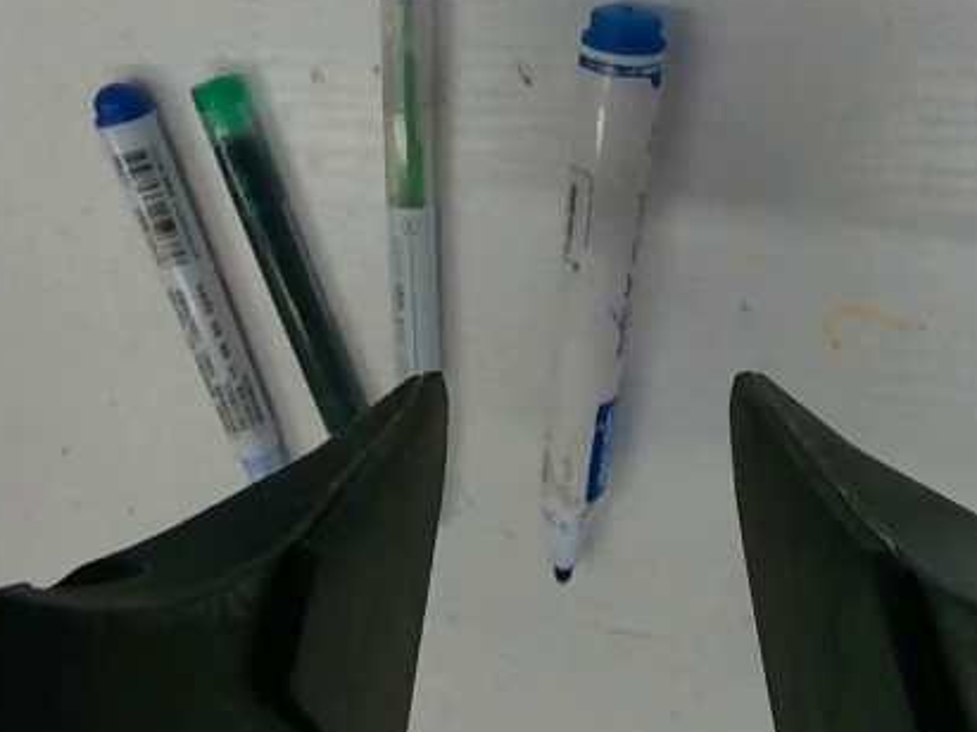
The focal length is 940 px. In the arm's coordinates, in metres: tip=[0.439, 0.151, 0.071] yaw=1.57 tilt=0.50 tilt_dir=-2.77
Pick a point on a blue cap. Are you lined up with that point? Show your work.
Blue cap: at (124, 103)
Where the gripper would land: (625, 245)
Gap right in the picture ~ -0.104 m
Gap up in the picture ~ 0.023 m
Picture right, in the arm's axes = (cos(yaw), sin(yaw)) = (cos(1.57), sin(1.57)) = (0.001, 1.000)
Picture up, in the arm's axes = (-sin(yaw), cos(yaw)) = (-1.000, 0.001)
Move = gap right * picture right + gap up * picture up = -0.104 * (0.001, 1.000) + 0.023 * (-1.000, 0.001) = (-0.023, -0.104) m
Goal = tip + move = (0.439, 0.151) + (-0.023, -0.104) = (0.416, 0.047) m
Length of the move = sqrt((-0.023)**2 + (-0.104)**2) = 0.107 m
Lined up (within 0.02 m)? 0.107 >= 0.02, so no
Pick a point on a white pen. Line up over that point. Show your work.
White pen: at (626, 36)
Where the gripper would land: (625, 245)
Gap right in the picture ~ 0.000 m
Gap up in the picture ~ 0.042 m
Picture right, in the arm's axes = (cos(yaw), sin(yaw)) = (cos(1.57), sin(1.57)) = (0.001, 1.000)
Picture up, in the arm's axes = (-sin(yaw), cos(yaw)) = (-1.000, 0.001)
Move = gap right * picture right + gap up * picture up = 0.000 * (0.001, 1.000) + 0.042 * (-1.000, 0.001) = (-0.042, 0.000) m
Goal = tip + move = (0.439, 0.151) + (-0.042, 0.000) = (0.397, 0.151) m
Length of the move = sqrt((-0.042)**2 + 0.000**2) = 0.042 m
Lined up before the move (within 0.02 m)? 0.042 >= 0.02, so no
